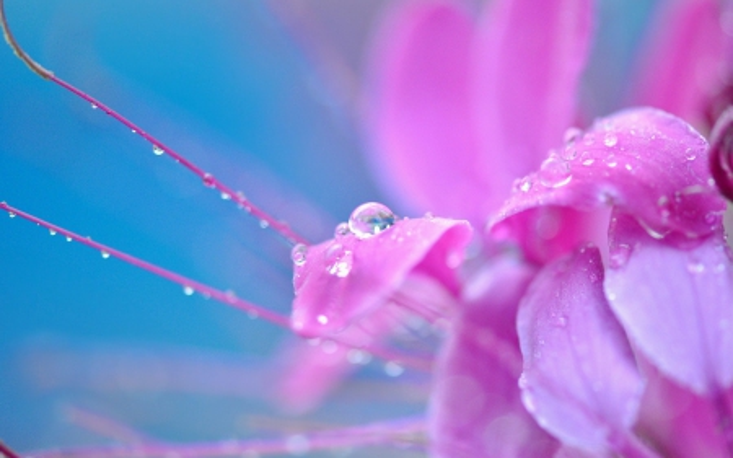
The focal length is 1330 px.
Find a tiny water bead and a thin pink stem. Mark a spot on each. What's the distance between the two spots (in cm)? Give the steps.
Tiny water bead: pixel (370, 219), depth ≈ 9.3 cm
Thin pink stem: pixel (254, 447), depth ≈ 11.3 cm
Offset in the image plane ≈ 2.2 cm
Depth offset = 11.3 - 9.3 = 2.0 cm
Distance = √(offset in the image plane² + depth offset²) = √(2.2² + 2.0²) = 3.0 cm
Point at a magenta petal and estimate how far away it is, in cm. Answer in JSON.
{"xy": [627, 175], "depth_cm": 9.0}
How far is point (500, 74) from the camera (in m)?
0.12
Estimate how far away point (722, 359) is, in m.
0.08
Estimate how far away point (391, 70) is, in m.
0.15
